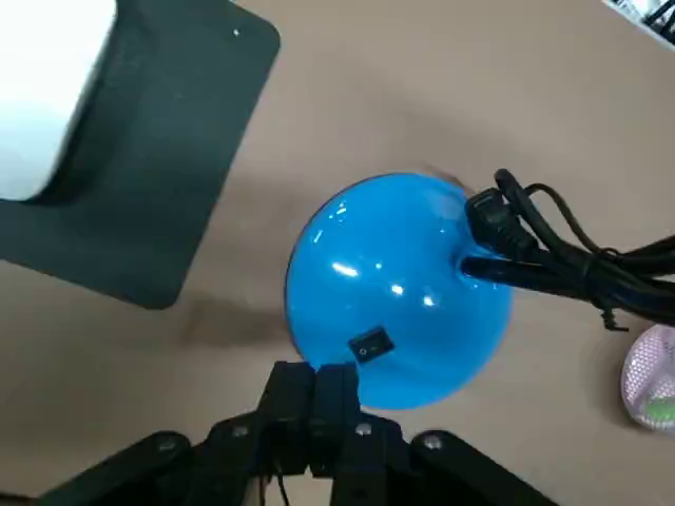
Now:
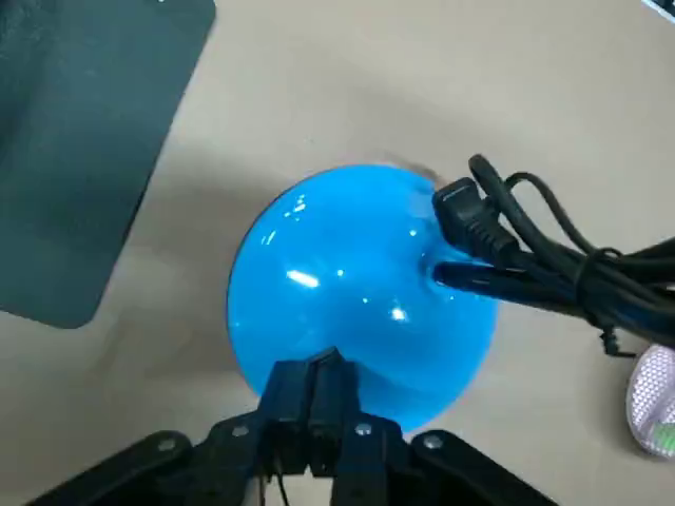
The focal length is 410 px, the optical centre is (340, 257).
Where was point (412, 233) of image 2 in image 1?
[442, 231]
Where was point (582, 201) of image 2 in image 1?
[587, 204]
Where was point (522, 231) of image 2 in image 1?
[540, 233]
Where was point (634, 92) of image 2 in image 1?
[634, 108]
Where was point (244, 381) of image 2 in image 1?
[299, 356]
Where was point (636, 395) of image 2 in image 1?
[630, 374]
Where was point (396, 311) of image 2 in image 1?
[426, 298]
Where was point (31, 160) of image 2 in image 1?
[127, 170]
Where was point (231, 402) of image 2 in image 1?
hidden
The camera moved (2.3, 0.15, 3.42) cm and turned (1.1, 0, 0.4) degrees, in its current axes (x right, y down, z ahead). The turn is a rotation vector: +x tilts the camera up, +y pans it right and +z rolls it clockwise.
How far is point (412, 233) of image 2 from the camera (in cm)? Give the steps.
Same point in image 1: (442, 231)
Lens distortion: small
With the camera's turn undone = (442, 231) rotated by (-1.1, 0, -0.4) degrees = (442, 238)
Parallax in x = 442 − 412 = 30 px
Pixels from centre = 442 − 340 = 102 px
Depth = (focal length × move right − pixels from centre × move ahead) / parallax = (410 × 2.3 − 102 × 3.42) / 30 = (943 − 348.84) / 30 = 594.16 / 30 = 19.8 cm
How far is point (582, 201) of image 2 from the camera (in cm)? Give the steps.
Same point in image 1: (587, 204)
Lens distortion: small
With the camera's turn undone = (587, 204) rotated by (-1.1, 0, -0.4) degrees = (586, 210)
Parallax in y = 210 − 201 = 9 px, too small to triangulate
Estimated depth ≈ 23.5 cm
